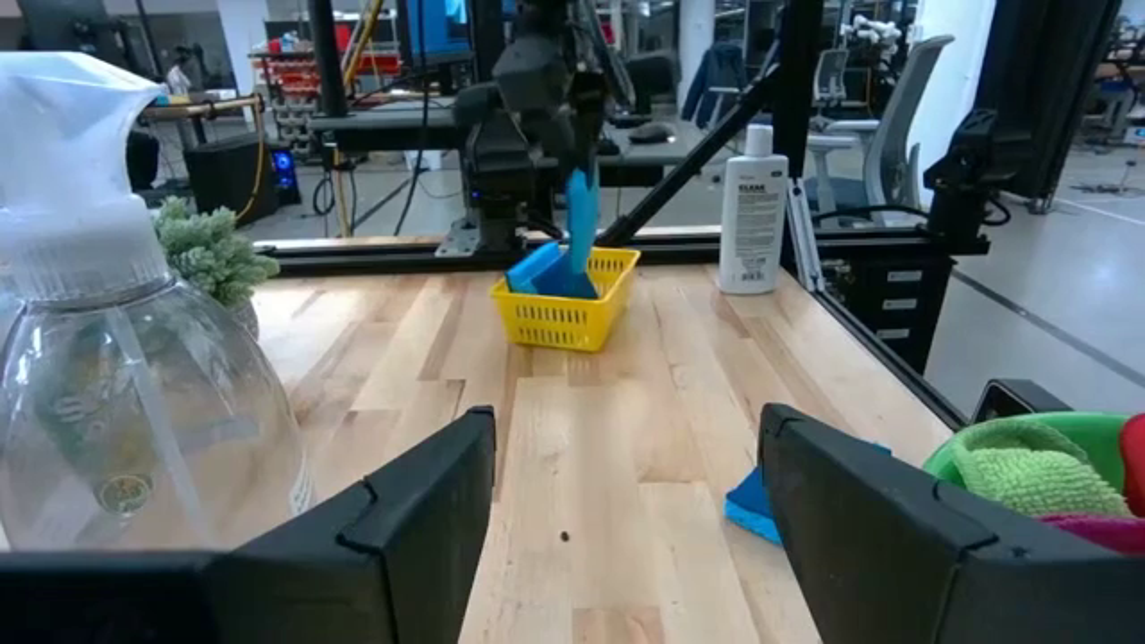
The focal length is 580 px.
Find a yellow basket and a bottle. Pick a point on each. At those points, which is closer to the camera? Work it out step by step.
Yellow basket: at (562, 322), depth ≈ 53.8 cm
Bottle: at (754, 176), depth ≈ 62.0 cm
Compare the depths: 53.8 < 62.0
Closer to the camera: yellow basket
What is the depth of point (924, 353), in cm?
82.2
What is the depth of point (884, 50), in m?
4.322
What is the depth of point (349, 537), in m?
0.060
